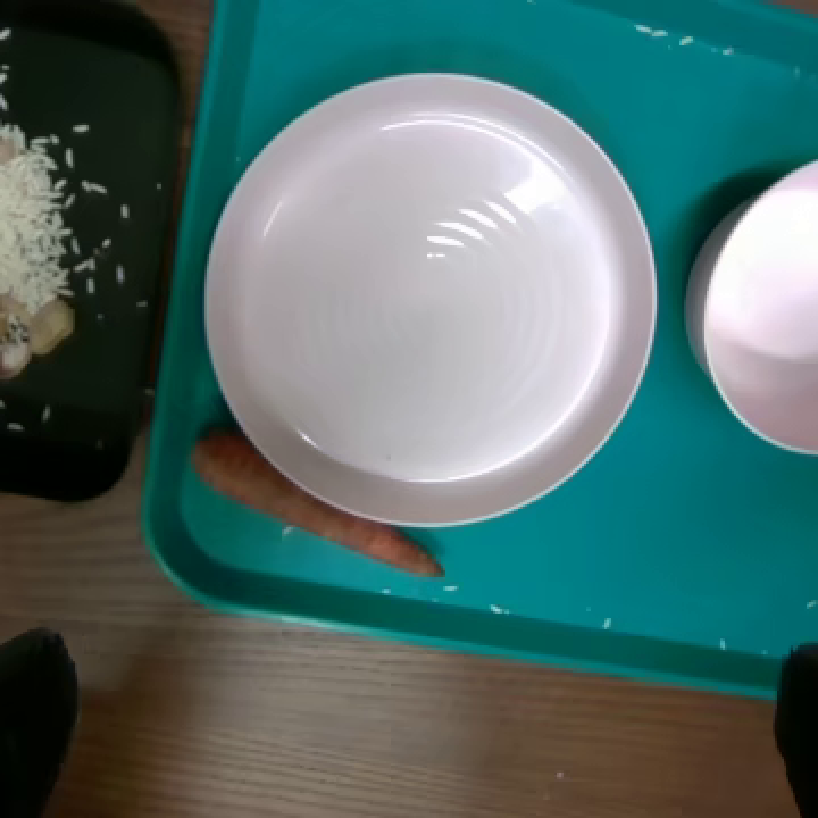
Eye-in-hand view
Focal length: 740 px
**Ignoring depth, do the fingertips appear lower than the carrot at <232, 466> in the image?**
Yes

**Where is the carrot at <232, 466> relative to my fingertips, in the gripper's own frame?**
8.3 centimetres left / 8.7 centimetres down / 20.0 centimetres forward

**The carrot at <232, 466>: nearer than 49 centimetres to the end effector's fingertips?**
Yes

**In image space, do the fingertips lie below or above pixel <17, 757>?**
Above

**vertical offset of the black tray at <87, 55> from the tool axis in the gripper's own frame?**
7.1 centimetres up

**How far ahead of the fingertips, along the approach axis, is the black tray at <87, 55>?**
24.8 centimetres

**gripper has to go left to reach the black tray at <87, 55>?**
Yes

